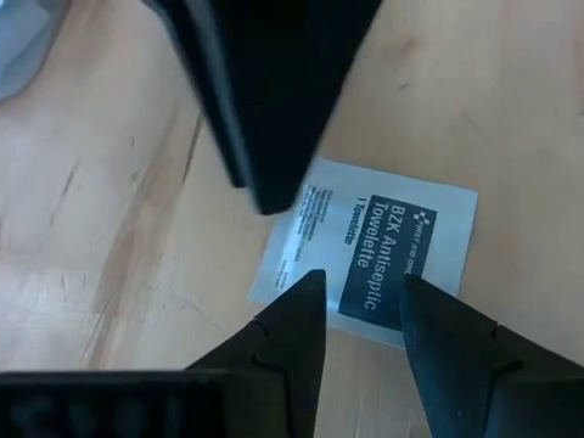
Q1. How far ahead of your fingertips is the white towelette packet @ (366, 248), counting only the way the gripper faces? Report lengths in centimetres.
A1. 1.0 cm

Q2. How far is the white towelette packet @ (366, 248) displaced vertically from the end effector's aim, in the end effector frame? Report lengths in centimetres.
A2. up by 0.8 cm

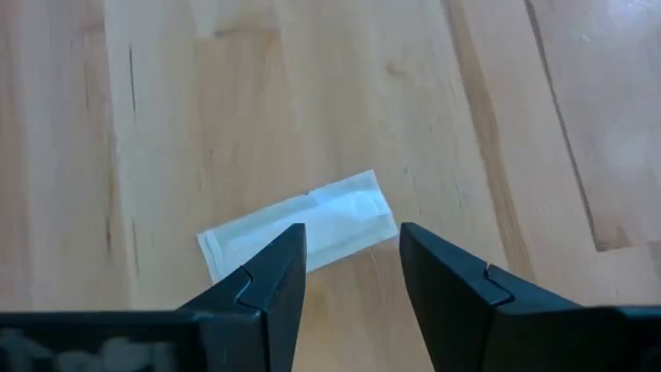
Q3. How far ahead of your fingertips is the long pale strip packet @ (336, 217), counting only the way the gripper faces? Report lengths in centimetres.
A3. 4.9 cm

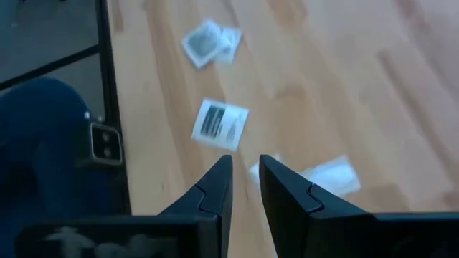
Q4. How far ahead of your fingertips is the pale packet @ (326, 175), counting only the way the gripper faces? Report lengths in centimetres.
A4. 10.6 cm

